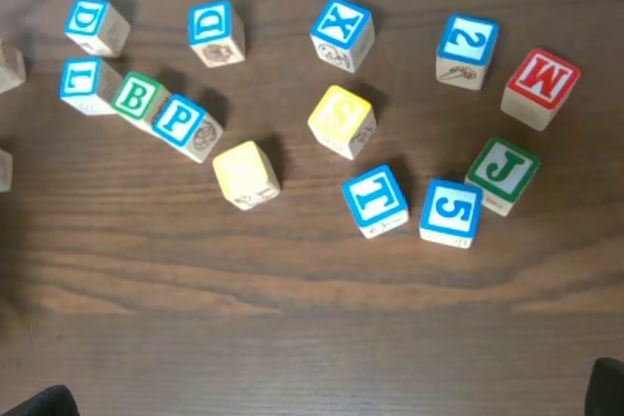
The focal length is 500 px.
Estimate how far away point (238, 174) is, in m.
0.312
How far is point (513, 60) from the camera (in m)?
0.320
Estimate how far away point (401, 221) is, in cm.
30.4
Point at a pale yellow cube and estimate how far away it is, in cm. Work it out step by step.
Position in the image: (247, 171)
Edges: (221, 188), (271, 164)
Size in pixels = √((271 - 221)² + (188 - 164)²) = 55 px
Real size ≈ 3.5 cm
Distance = focal length · real size / size in pixels = 500 · 3.5 / 55 = 31.8 cm
